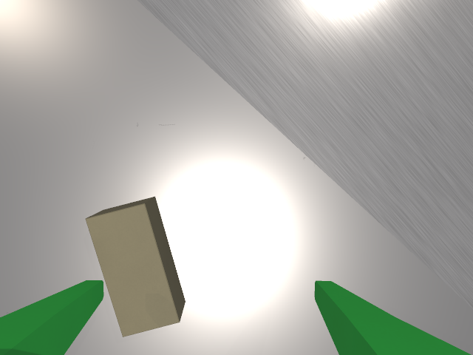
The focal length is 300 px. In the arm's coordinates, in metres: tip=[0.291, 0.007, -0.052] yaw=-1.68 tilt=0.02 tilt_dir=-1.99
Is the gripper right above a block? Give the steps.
Block: at (137, 265)
Going straight down, the gripper lands at: (214, 255)
Error right in the image ≈ -0.037 m
Error up in the image ≈ 0.002 m
Image right, in the arm's axes = (cos(yaw), sin(yaw)) = (cos(-1.68), sin(-1.68)) = (-0.109, -0.994)
Image up, in the arm's axes = (-sin(yaw), cos(yaw)) = (0.994, -0.109)
Move = error right × image right + error up × image up = -0.037 × (-0.109, -0.994) + 0.002 × (0.994, -0.109) = (0.006, 0.037) m
Target = tip + move = (0.291, 0.007) + (0.006, 0.037) = (0.297, 0.044) m
Length of the move = √(0.006² + 0.037²) = 0.037 m
Lined up (within 0.02 m)? 0.037 ≥ 0.02, so no
